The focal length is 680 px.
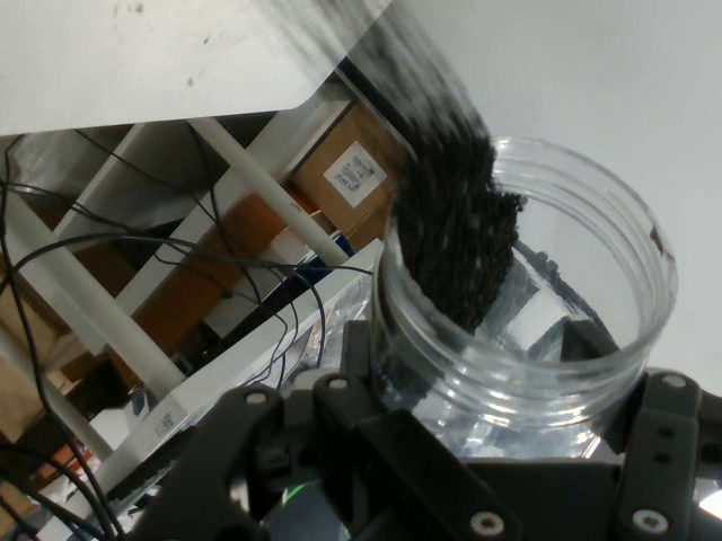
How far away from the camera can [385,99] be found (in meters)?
0.93

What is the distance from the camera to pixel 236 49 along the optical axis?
0.57m

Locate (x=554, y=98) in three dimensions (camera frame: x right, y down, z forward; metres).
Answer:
(0.293, -0.261, 1.045)

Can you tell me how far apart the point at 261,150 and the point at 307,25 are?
62.8 cm

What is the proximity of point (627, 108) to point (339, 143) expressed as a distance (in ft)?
1.87

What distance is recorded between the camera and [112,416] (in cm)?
177.7

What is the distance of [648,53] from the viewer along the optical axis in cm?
96.1

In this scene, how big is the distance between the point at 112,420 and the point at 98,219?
61.0cm

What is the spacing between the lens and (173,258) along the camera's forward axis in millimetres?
1349

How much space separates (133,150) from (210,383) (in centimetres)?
75.3

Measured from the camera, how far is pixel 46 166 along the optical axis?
1.53 m

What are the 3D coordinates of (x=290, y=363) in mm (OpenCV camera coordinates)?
(-150, 198, 1436)

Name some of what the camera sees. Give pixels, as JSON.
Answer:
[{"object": "jar", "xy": [531, 306]}]

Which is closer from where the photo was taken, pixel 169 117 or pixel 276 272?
pixel 169 117

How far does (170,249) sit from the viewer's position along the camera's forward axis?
1.36 meters

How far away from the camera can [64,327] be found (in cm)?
157.5

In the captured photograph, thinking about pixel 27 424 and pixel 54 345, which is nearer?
pixel 54 345

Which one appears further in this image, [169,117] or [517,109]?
[517,109]
